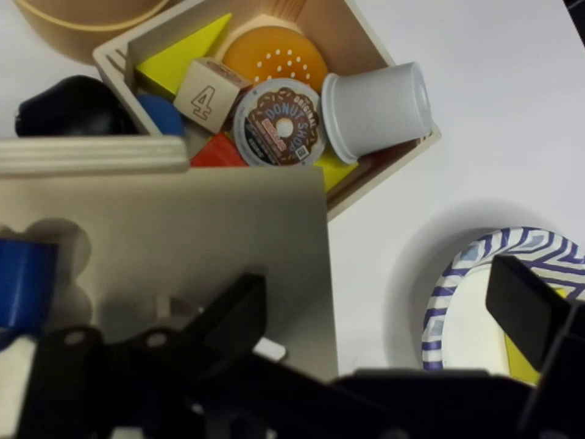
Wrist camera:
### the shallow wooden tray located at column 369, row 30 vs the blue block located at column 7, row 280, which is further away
The shallow wooden tray is the more distant one.

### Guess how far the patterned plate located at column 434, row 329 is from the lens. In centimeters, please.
27 cm, roughly.

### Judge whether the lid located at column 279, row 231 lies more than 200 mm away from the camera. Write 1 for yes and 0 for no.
0

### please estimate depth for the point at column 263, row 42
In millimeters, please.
Maybe 264 mm.

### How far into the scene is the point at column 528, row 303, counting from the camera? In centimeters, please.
The camera is 13 cm from the point at column 528, row 303.

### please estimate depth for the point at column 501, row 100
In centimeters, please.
Roughly 34 cm.

